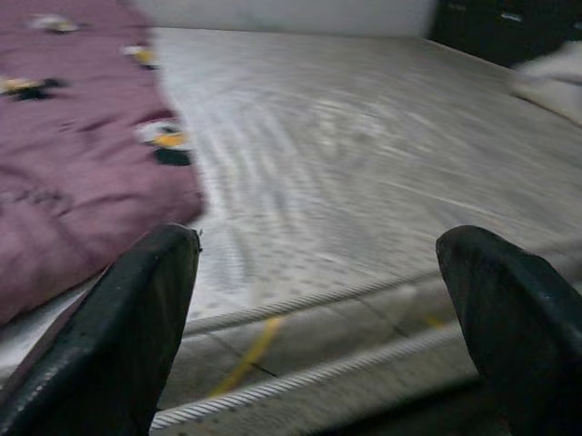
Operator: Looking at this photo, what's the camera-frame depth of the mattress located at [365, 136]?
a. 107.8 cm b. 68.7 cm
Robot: b.
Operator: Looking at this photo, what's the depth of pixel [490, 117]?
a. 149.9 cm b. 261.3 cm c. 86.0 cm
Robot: c.
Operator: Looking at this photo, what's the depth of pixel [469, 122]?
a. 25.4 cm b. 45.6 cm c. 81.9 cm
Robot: c.
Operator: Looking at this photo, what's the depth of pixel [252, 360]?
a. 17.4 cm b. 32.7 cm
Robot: b.
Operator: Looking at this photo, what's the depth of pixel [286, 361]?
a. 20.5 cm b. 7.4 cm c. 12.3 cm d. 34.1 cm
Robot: d.
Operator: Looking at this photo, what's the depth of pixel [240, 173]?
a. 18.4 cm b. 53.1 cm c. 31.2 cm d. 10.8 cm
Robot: b.
